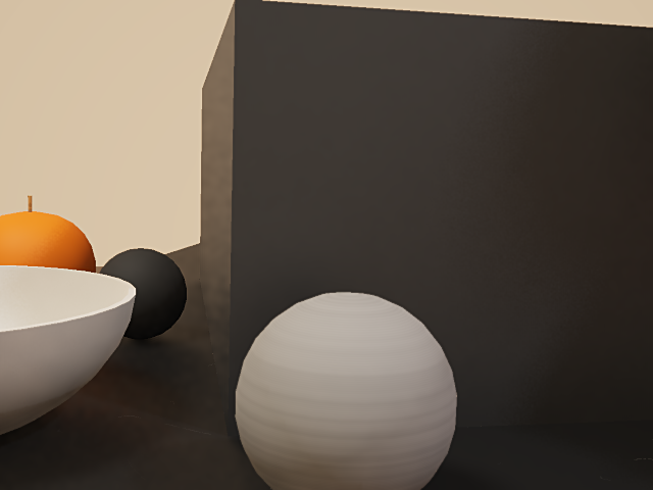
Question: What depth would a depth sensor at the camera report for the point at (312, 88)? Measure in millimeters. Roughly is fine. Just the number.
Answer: 299

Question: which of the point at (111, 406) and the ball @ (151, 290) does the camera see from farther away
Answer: ball @ (151, 290)

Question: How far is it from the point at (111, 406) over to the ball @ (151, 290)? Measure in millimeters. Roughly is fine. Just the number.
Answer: 111

